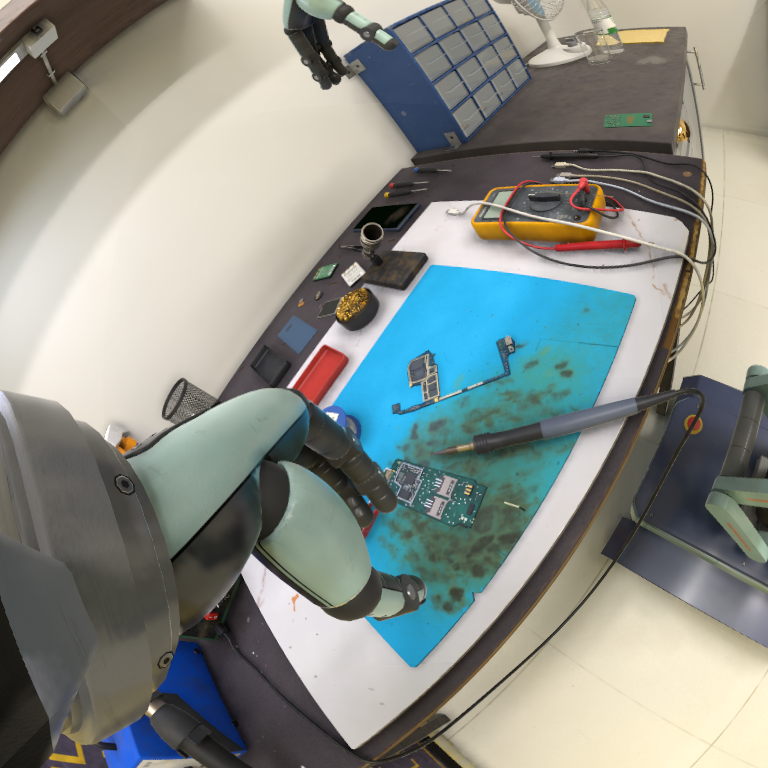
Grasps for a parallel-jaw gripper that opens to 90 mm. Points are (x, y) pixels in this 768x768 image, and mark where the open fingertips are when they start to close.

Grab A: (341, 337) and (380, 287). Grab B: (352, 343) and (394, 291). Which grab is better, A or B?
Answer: A

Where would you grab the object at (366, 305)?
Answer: [[339, 334], [382, 290]]

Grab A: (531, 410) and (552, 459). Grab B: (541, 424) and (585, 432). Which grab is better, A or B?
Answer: A

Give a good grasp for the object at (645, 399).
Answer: [[558, 407], [566, 450]]

